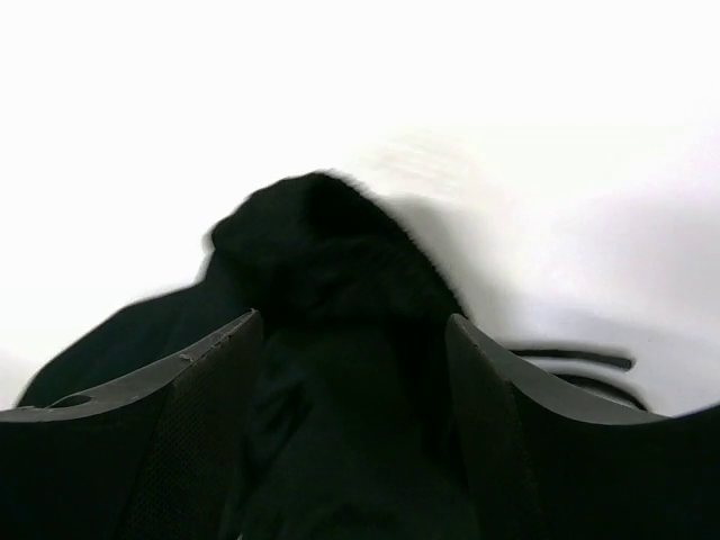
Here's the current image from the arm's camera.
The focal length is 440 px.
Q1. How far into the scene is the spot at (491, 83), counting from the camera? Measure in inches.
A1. Approximately 9.3 inches.

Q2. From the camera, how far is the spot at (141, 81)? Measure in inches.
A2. 11.8 inches, roughly.

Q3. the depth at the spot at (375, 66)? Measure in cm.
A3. 25.5 centimeters or so.

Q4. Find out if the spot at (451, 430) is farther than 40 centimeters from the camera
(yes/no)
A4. no

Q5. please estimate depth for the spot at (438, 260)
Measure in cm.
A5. Somewhere near 24.5 centimeters.

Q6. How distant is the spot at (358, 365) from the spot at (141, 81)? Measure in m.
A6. Roughly 0.247 meters in a straight line.

